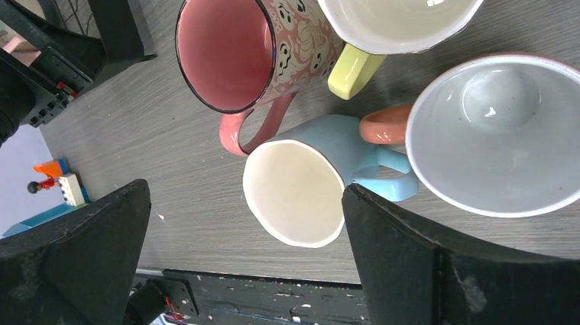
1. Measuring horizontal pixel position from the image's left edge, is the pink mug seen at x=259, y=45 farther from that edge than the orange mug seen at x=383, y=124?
no
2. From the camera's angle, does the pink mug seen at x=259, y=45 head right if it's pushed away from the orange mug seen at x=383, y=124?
no
